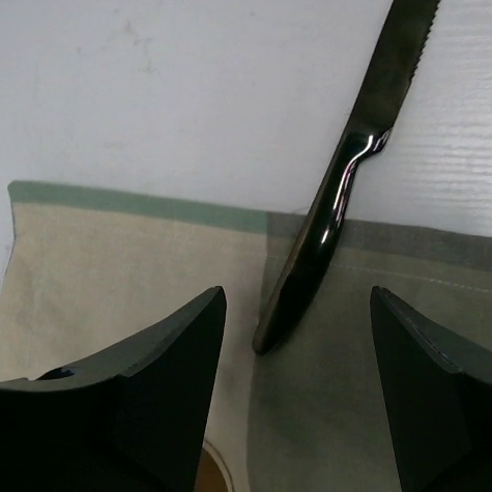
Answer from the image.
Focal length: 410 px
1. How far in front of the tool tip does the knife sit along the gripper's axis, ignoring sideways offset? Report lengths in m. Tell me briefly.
I'd say 0.093 m.
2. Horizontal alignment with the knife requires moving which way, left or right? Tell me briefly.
The knife? right.
